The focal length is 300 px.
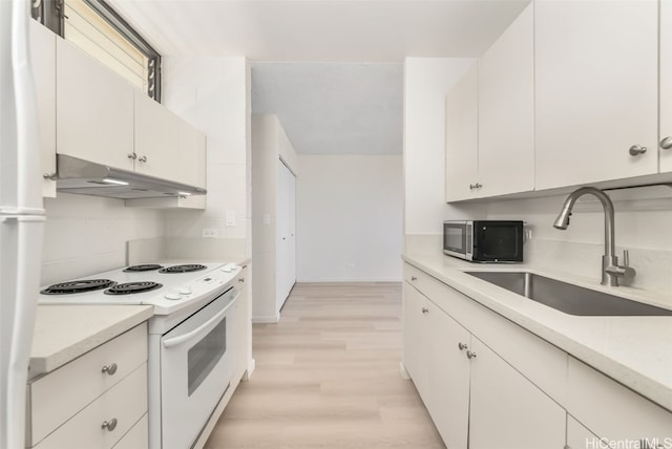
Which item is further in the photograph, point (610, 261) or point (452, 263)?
point (452, 263)

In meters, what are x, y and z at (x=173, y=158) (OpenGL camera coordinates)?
(-1.02, 0.41, -1.87)

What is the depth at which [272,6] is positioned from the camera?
5.80 feet

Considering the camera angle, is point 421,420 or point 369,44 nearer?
point 421,420

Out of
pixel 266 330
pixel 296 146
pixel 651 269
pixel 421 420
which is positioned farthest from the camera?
pixel 296 146

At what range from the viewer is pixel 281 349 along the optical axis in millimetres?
2746

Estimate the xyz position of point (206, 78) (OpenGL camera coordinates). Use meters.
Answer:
(-1.00, 1.13, -2.29)

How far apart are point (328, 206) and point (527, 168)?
171 inches

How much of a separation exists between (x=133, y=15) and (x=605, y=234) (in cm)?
275

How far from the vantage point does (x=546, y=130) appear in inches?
50.2

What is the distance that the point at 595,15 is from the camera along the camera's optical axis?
3.34 feet

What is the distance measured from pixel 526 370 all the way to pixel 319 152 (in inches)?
198

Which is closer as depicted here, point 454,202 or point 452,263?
point 452,263

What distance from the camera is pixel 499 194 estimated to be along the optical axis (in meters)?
1.63

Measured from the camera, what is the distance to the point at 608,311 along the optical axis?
44.2 inches

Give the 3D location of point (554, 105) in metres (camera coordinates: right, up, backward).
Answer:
(0.90, 0.49, -1.22)

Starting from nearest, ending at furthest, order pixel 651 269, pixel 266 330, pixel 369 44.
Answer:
pixel 651 269 < pixel 369 44 < pixel 266 330

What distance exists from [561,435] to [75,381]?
122cm

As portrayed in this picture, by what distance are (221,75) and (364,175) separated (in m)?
3.64

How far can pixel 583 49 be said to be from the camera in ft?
3.53

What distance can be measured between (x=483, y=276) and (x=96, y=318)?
1688 mm

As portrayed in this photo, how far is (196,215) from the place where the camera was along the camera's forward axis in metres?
2.29

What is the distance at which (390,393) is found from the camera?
2.04 meters
